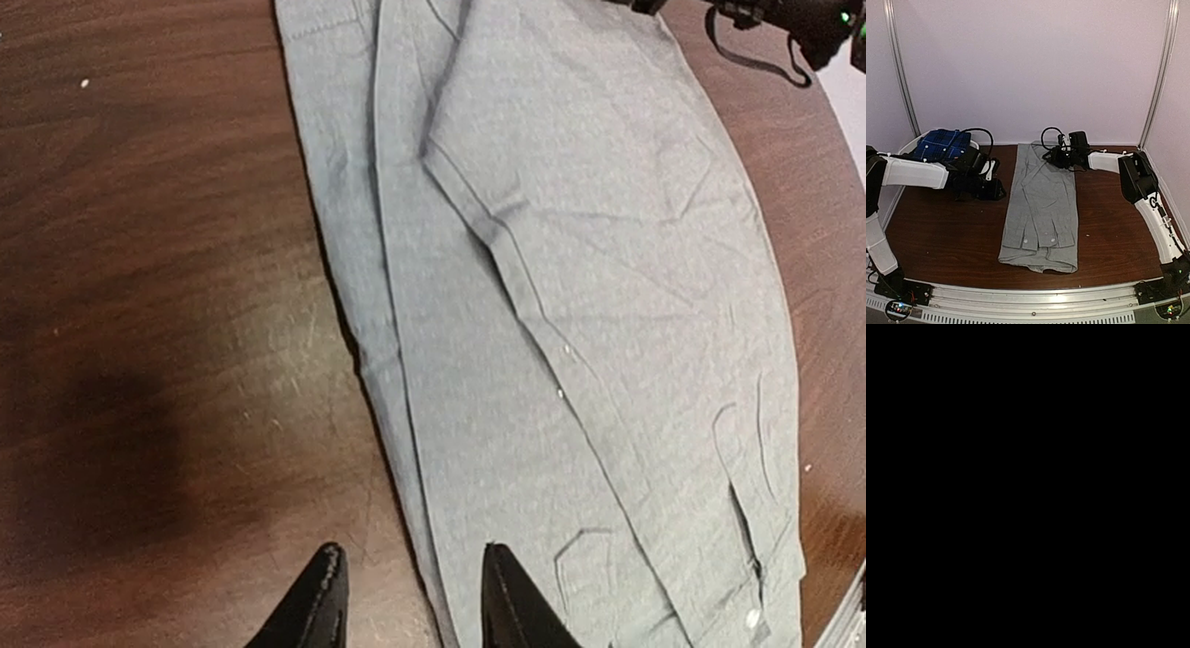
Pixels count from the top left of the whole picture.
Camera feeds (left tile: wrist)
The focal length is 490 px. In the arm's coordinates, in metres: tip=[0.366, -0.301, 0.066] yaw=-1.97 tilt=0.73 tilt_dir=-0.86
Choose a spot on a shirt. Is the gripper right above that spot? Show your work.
Shirt: at (573, 239)
Going straight down, the gripper lands at: (348, 515)
Error right in the image ≈ 0.082 m
Error up in the image ≈ 0.097 m
Image right, in the arm's axes = (cos(yaw), sin(yaw)) = (cos(-1.97), sin(-1.97)) = (-0.389, -0.921)
Image up, in the arm's axes = (-sin(yaw), cos(yaw)) = (0.921, -0.389)
Move = error right * image right + error up * image up = 0.082 * (-0.389, -0.921) + 0.097 * (0.921, -0.389) = (0.057, -0.113) m
Goal = tip + move = (0.366, -0.301) + (0.057, -0.113) = (0.423, -0.414) m
Length of the move = sqrt(0.057^2 + (-0.113)^2) = 0.127 m
Lined up (within 0.02 m)? 0.127 >= 0.02, so no
